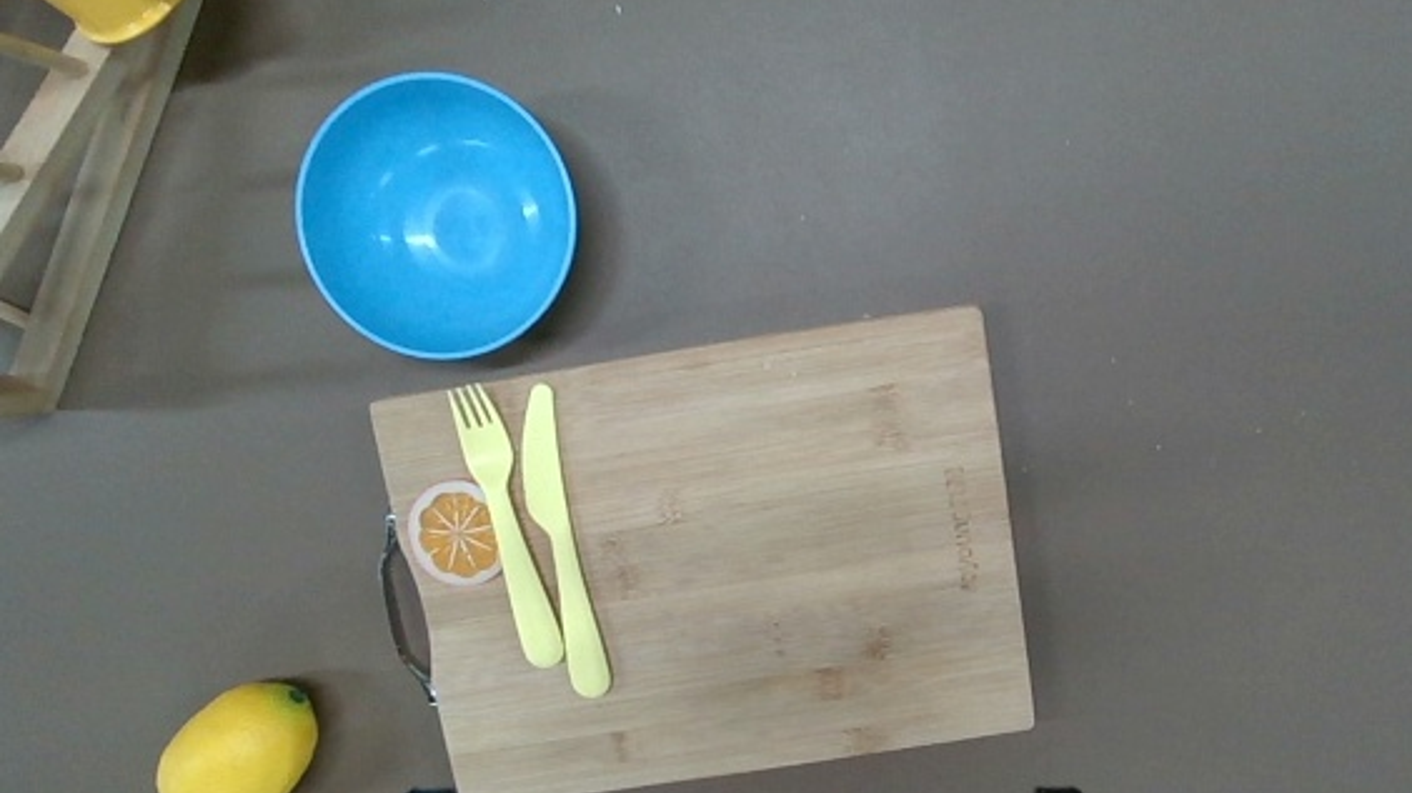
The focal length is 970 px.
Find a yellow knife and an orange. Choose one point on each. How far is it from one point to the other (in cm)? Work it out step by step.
Yellow knife: at (542, 456), depth ≈ 51.5 cm
Orange: at (454, 539), depth ≈ 52.0 cm
Difference across the image ≈ 6.6 cm
Depth difference = 52.0 − 51.5 = 0.5 cm
Distance = √(difference across the image² + depth difference²) = √(6.6² + 0.5²) = 6.6 cm
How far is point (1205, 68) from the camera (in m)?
0.505
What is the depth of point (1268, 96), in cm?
50.7
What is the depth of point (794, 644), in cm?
53.3
